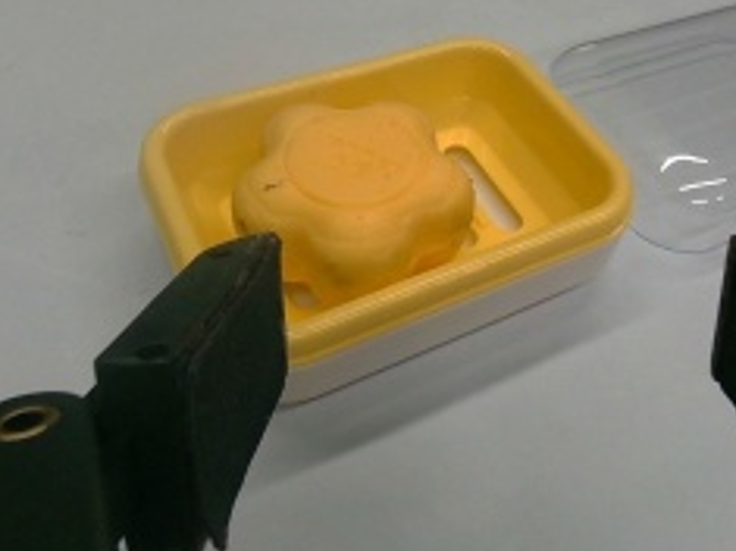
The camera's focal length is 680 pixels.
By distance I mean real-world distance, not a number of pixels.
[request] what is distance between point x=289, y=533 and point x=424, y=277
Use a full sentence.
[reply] A straight line from point x=289, y=533 to point x=424, y=277 would be 0.070 m long.
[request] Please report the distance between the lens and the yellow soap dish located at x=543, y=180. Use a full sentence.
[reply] The photo places the yellow soap dish located at x=543, y=180 at a depth of 0.221 m.
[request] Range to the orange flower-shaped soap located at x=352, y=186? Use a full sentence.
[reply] From where the picture was taken, the orange flower-shaped soap located at x=352, y=186 is about 0.175 m away.
